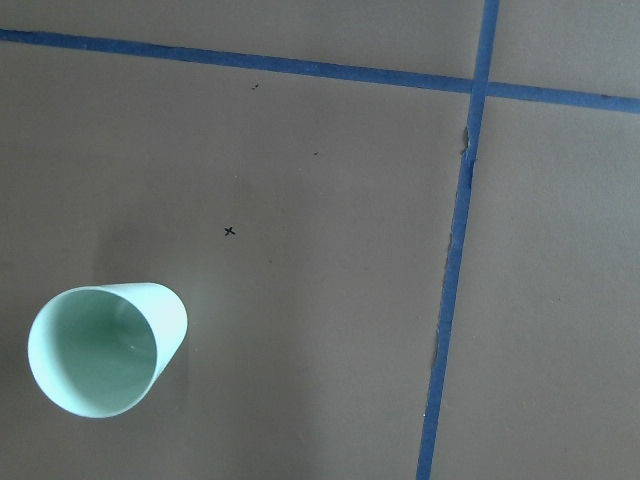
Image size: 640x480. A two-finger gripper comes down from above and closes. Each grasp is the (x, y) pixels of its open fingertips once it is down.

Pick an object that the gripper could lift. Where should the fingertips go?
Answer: [[78, 276], [151, 402]]

